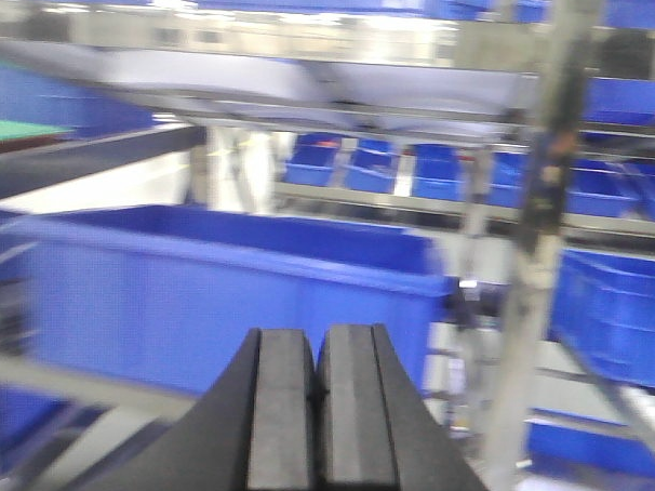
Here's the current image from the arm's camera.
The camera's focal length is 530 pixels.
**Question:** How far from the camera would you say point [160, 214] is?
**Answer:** Depth: 0.887 m.

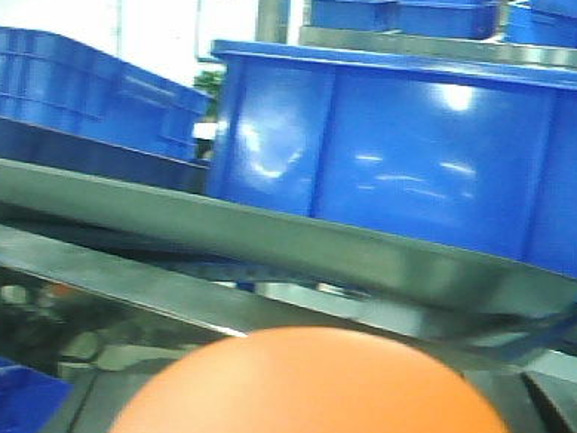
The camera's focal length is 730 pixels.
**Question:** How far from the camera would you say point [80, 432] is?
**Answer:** Depth: 0.094 m.

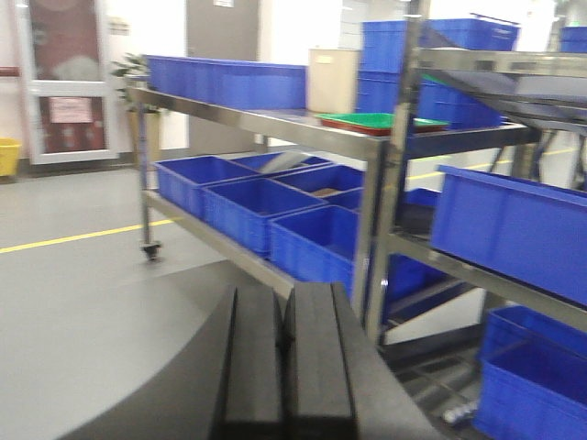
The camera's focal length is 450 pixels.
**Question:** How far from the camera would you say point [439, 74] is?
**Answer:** Depth: 1.032 m.

